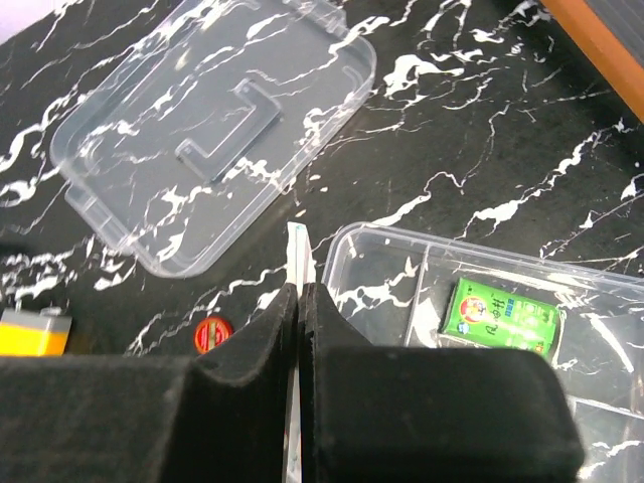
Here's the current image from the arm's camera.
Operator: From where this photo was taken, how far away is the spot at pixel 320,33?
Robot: 31.4 cm
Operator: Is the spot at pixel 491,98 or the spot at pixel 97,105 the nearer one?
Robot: the spot at pixel 491,98
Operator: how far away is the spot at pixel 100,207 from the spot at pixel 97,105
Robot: 10.2 cm
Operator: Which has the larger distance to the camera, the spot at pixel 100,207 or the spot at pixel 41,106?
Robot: the spot at pixel 41,106
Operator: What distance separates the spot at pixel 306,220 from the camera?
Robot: 28.0 cm
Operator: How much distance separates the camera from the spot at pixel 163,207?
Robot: 30.2 cm
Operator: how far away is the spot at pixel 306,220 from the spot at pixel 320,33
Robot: 15.6 cm
